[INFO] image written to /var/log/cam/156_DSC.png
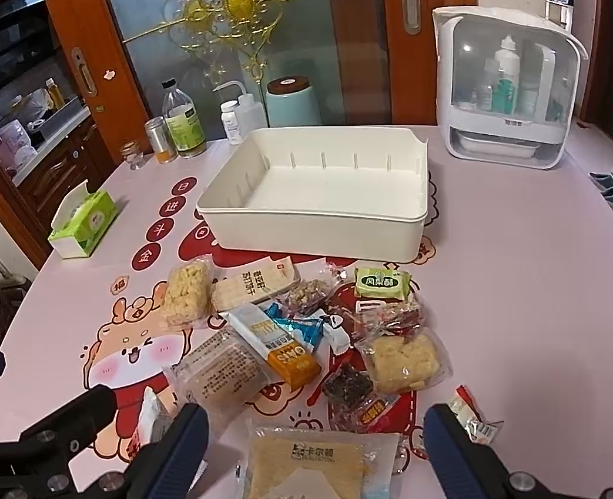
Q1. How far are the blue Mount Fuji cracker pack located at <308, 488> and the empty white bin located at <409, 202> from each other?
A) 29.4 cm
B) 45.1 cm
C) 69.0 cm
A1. B

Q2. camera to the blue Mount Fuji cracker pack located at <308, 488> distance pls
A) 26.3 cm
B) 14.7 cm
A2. A

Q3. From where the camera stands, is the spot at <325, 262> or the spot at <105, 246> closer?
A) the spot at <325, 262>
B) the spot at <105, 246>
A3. A

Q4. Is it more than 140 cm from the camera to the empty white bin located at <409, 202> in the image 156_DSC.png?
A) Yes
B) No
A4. B

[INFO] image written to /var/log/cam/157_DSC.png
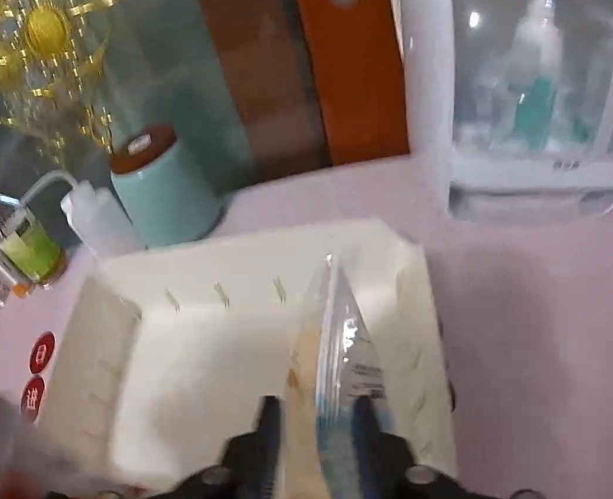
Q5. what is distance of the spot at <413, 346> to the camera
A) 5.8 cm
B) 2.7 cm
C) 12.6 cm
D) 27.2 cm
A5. D

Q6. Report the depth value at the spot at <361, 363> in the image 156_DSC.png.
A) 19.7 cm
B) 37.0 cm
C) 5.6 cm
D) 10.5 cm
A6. B

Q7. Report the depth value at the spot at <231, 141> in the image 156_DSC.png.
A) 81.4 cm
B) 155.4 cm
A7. A

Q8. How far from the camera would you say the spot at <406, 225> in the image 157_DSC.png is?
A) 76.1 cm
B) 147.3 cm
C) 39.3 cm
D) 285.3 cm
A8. C

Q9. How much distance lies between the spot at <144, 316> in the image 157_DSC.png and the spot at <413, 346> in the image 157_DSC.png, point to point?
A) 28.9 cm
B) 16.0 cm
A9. A

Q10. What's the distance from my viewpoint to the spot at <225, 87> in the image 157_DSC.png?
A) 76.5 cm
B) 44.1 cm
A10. B

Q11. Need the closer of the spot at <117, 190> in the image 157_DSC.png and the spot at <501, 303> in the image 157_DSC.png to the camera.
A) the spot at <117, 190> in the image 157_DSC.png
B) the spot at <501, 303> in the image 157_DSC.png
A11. B

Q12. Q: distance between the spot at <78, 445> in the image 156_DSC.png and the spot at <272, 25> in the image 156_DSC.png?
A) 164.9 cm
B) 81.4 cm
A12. B

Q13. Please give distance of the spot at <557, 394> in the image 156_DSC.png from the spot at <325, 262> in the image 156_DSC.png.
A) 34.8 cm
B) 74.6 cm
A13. A

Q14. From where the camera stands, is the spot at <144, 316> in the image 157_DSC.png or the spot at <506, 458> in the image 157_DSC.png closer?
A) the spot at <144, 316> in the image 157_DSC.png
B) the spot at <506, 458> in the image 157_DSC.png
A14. B

